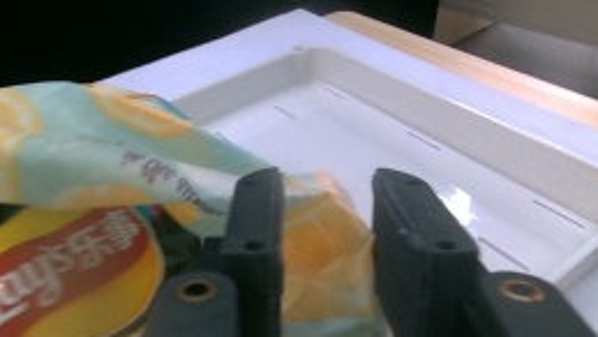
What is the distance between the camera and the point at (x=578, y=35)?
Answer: The image puts the point at (x=578, y=35) at a depth of 145.6 cm.
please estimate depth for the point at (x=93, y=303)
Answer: The camera is separated from the point at (x=93, y=303) by 11.7 cm.
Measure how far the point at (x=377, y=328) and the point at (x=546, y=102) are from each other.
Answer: A string stretched from the point at (x=377, y=328) to the point at (x=546, y=102) would measure 43.3 cm.
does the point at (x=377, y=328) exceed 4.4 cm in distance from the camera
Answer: yes
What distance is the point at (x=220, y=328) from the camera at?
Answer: The point at (x=220, y=328) sits 6.2 cm from the camera.
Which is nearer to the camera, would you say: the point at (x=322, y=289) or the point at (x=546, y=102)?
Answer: Depth-wise, of the point at (x=322, y=289) and the point at (x=546, y=102), the nearer is the point at (x=322, y=289).
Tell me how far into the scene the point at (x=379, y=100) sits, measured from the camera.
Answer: Along the camera's viewing axis, the point at (x=379, y=100) is 45.3 cm out.
